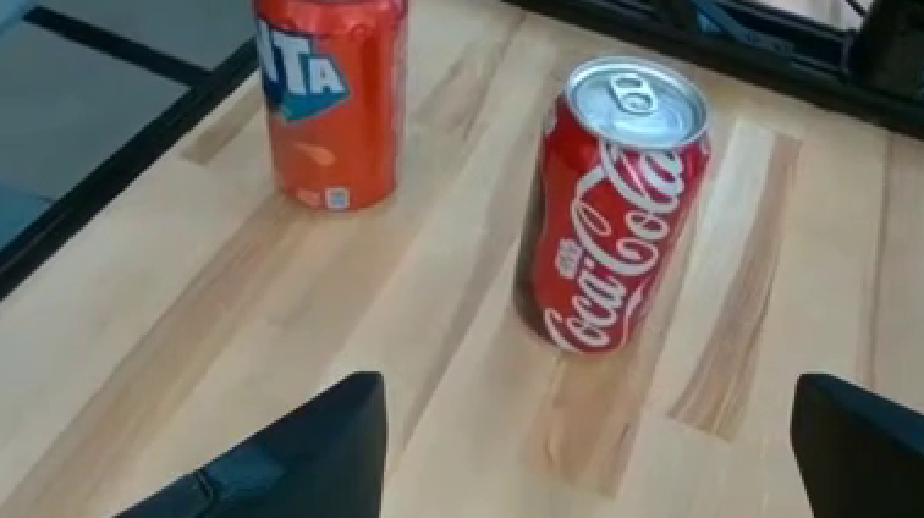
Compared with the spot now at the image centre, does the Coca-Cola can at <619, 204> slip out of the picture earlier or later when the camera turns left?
Earlier
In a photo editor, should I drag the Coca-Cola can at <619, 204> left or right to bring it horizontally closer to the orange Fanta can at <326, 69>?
Left
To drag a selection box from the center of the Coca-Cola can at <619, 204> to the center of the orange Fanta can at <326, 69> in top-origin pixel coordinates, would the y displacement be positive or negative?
Negative
